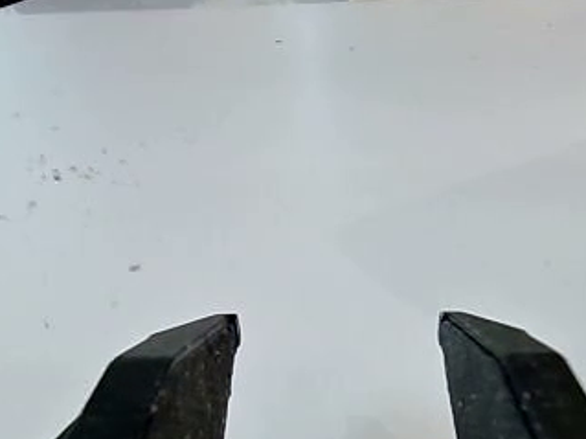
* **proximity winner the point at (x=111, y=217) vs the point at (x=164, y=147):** The point at (x=111, y=217).
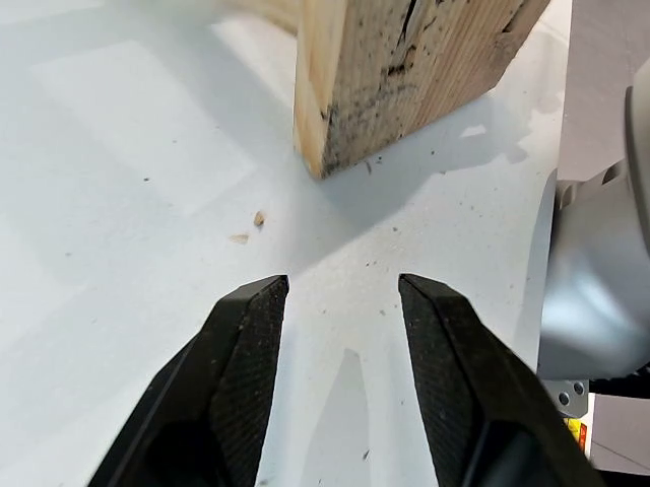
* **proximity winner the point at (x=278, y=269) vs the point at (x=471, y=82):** The point at (x=278, y=269).
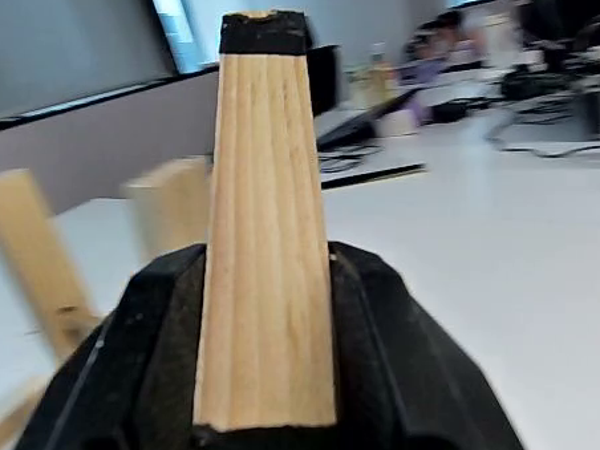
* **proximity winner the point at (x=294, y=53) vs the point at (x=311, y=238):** The point at (x=311, y=238).
